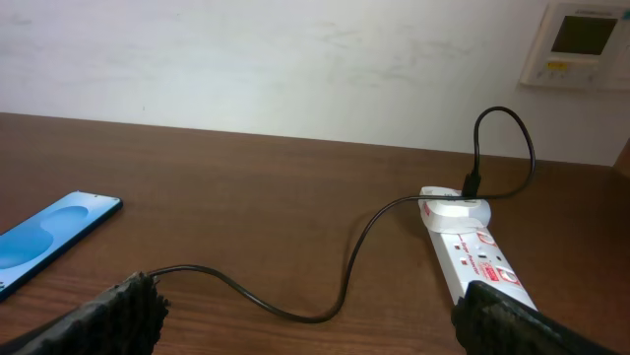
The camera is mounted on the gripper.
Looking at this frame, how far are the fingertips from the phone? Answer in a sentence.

The Euclidean distance from the gripper fingertips to the phone is 36.7 centimetres.

